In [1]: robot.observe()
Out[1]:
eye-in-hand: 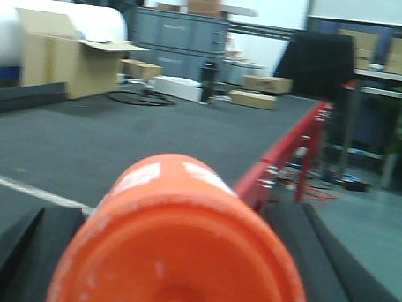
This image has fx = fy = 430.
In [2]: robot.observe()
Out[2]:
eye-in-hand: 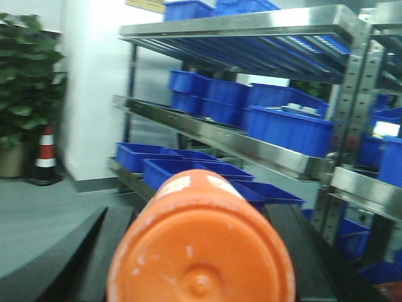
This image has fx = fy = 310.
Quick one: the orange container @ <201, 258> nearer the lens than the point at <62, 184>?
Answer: yes
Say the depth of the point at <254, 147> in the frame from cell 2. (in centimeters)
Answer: roughly 127.7 cm
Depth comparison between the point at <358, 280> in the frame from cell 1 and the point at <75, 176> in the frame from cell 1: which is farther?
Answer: the point at <75, 176> in the frame from cell 1
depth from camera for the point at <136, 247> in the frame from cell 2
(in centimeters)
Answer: roughly 7.8 cm
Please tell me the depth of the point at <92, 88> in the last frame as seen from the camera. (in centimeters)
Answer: roughly 252.1 cm
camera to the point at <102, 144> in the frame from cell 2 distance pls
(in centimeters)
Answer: roughly 264.1 cm
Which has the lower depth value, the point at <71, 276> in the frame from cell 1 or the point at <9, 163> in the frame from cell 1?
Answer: the point at <71, 276> in the frame from cell 1
